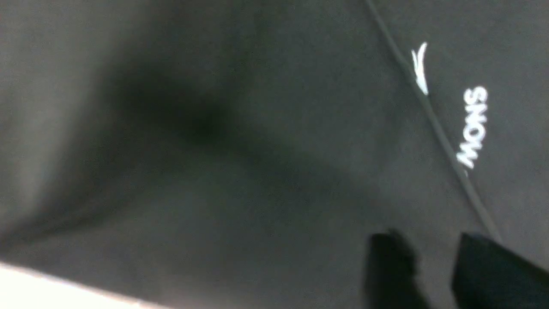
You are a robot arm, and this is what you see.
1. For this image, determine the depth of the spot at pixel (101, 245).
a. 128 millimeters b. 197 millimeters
b.
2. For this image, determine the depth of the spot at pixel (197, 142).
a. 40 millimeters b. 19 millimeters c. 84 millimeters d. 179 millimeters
d.
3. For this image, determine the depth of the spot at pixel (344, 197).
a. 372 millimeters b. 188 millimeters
b.
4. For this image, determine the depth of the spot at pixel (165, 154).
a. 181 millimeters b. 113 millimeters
a.
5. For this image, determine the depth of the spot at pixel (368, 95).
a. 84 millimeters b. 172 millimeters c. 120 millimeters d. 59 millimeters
b.
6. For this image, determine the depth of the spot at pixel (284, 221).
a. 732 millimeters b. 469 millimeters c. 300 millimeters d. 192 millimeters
d.
